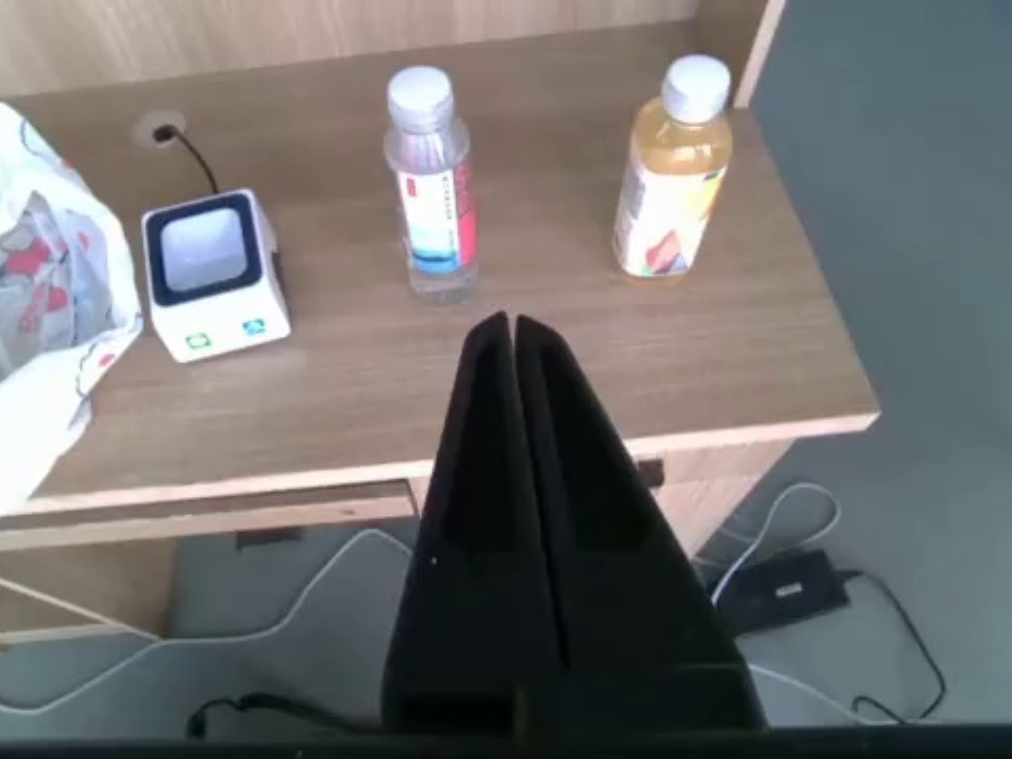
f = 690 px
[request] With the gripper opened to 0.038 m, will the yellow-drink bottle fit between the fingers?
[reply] No.
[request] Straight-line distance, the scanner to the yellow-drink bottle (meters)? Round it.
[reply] Roughly 0.33 m in a straight line.
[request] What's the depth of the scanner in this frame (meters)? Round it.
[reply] Looks like 0.52 m.
